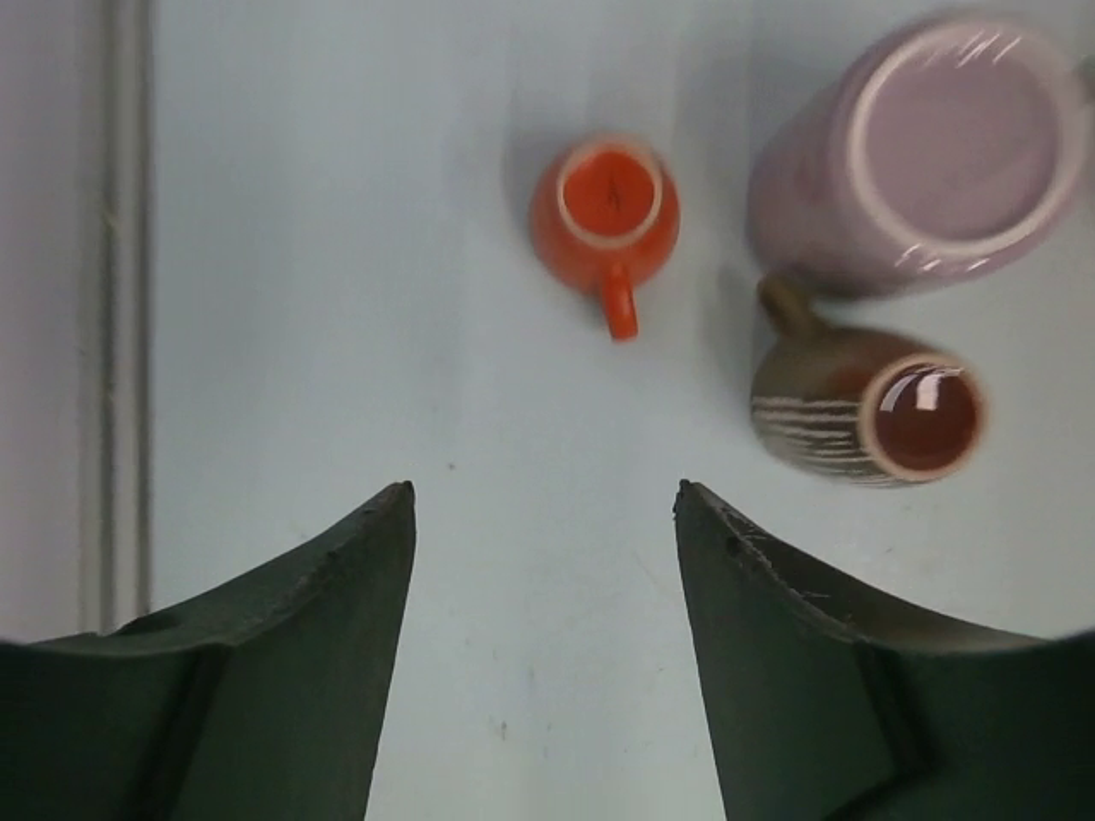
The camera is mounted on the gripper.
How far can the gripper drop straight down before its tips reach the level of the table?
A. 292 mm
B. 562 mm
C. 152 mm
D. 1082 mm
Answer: C. 152 mm
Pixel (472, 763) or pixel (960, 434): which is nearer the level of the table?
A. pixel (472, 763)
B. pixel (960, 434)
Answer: A. pixel (472, 763)
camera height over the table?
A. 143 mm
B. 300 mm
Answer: B. 300 mm
